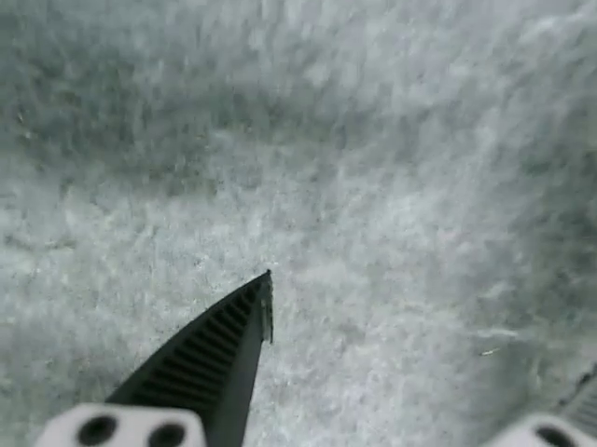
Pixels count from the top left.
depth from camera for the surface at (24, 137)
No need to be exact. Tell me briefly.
In this image, the depth of the surface at (24, 137) is roughly 15 centimetres.
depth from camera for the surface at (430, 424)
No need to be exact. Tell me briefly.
In this image, the depth of the surface at (430, 424) is roughly 18 centimetres.
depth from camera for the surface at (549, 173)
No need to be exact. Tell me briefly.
In this image, the depth of the surface at (549, 173) is roughly 17 centimetres.
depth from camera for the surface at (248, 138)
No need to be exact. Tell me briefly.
In this image, the depth of the surface at (248, 138) is roughly 16 centimetres.
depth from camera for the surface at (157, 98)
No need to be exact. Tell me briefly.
In this image, the depth of the surface at (157, 98) is roughly 15 centimetres.
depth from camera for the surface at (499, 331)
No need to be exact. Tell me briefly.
In this image, the depth of the surface at (499, 331) is roughly 18 centimetres.
